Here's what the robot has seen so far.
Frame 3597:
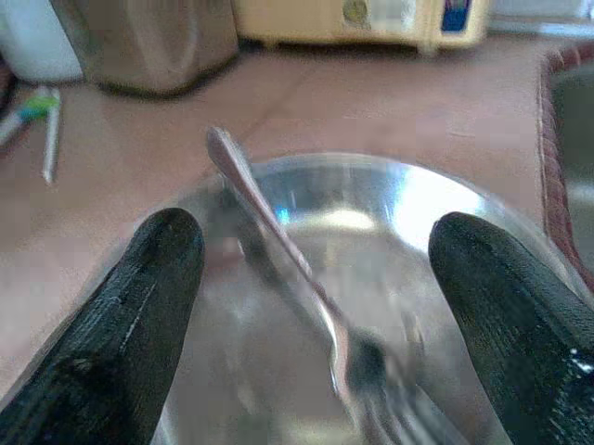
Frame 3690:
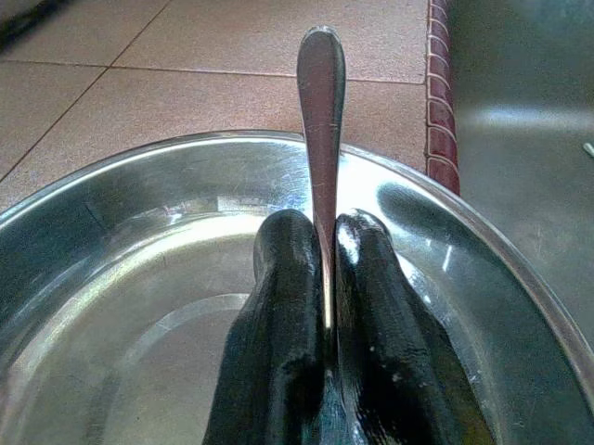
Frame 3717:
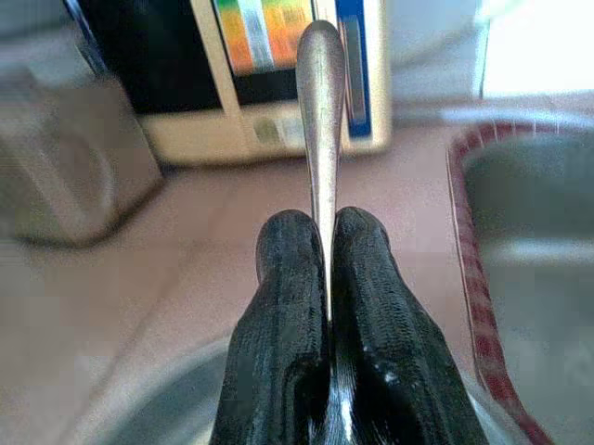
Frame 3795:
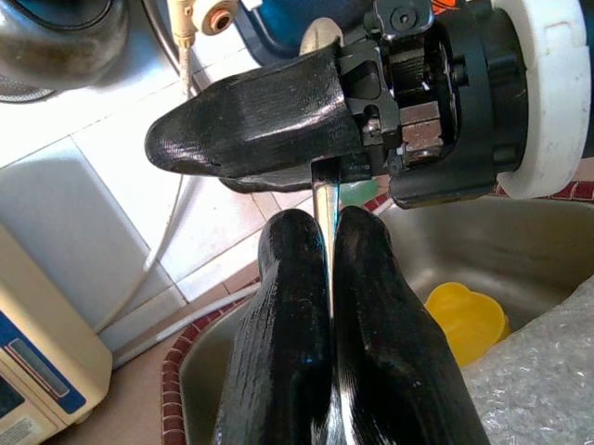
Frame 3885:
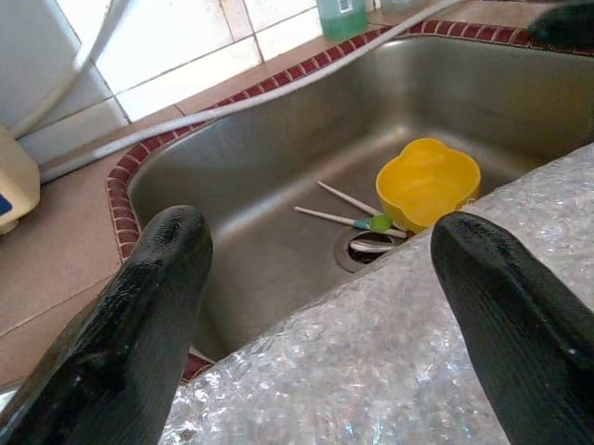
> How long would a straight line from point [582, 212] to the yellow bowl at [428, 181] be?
10.7 inches
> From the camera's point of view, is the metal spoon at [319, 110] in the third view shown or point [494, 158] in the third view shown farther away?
Point [494, 158] in the third view shown
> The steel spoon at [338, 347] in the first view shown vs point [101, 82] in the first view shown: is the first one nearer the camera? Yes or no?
Yes
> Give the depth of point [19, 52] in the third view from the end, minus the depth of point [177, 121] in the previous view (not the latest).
4.7 inches
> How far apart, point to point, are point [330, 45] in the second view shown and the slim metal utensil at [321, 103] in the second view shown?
0.8 inches
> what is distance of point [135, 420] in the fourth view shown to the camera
13.7 inches
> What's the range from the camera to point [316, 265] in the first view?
6.6 inches
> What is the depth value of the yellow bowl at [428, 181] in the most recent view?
16.7 inches
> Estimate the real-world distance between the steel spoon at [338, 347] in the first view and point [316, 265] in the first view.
1.6 inches
